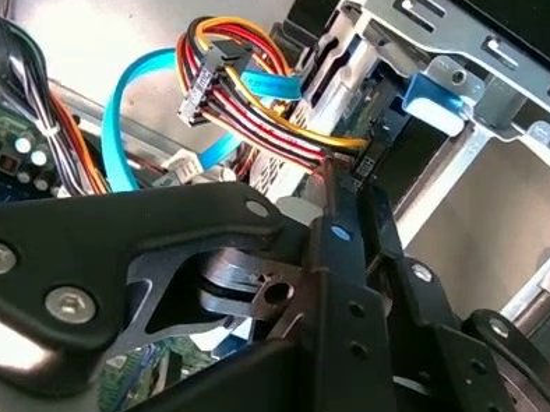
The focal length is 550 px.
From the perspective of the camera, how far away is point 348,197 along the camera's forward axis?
0.14 metres

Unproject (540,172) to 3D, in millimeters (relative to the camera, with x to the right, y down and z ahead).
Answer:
(104, -13, 211)

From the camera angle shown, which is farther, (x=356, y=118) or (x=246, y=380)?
(x=356, y=118)

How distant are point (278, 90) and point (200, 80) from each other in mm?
43

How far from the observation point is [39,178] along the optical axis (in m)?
0.30

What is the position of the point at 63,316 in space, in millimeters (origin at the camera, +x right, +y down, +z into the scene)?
(-27, 14, 70)

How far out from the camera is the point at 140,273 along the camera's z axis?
89mm

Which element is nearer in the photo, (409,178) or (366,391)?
(366,391)

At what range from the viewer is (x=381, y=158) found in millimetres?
159

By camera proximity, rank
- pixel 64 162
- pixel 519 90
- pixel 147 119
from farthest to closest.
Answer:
1. pixel 147 119
2. pixel 64 162
3. pixel 519 90

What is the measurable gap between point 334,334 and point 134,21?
0.826 ft

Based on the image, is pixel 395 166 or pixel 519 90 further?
pixel 395 166

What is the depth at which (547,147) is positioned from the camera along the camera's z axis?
0.501 ft

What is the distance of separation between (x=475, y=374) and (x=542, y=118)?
91mm

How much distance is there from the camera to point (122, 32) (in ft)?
0.97

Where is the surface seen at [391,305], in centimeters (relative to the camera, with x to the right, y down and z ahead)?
(2.4, 2.1, 11.4)

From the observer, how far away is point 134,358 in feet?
1.20

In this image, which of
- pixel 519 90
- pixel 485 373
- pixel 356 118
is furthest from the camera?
pixel 356 118

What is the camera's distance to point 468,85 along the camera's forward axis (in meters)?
0.14

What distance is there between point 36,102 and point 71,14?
8.1 cm

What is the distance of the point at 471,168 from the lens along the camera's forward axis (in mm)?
268
